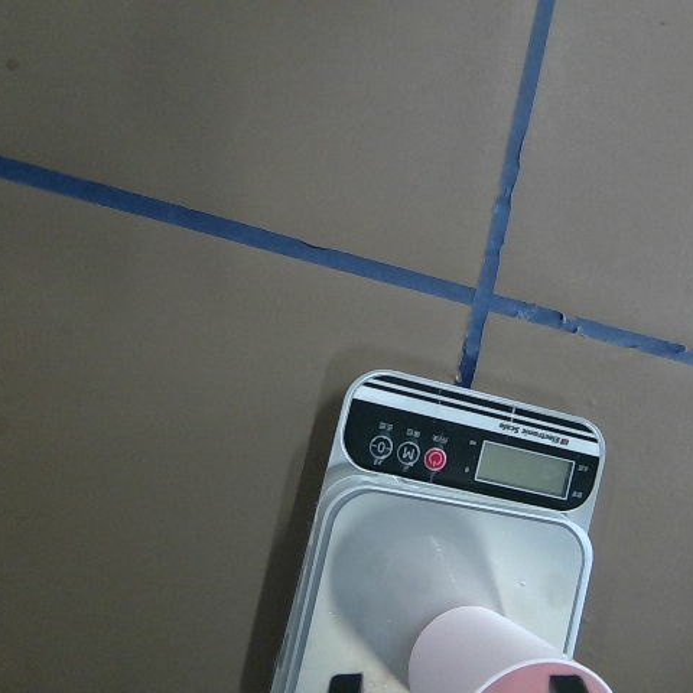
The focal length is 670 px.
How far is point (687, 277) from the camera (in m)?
0.40
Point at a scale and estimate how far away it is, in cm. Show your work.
Location: (459, 491)
Endpoints: (313, 526), (585, 594)
Span in pixels = sqrt((585 - 313)^2 + (594 - 526)^2) = 280 px
Physical span ≈ 14.7 cm
Depth = focal length * physical span / span in pixels = 670 * 14.7 / 280 = 35.2 cm
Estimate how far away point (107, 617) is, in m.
0.33
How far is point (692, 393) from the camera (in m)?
0.41
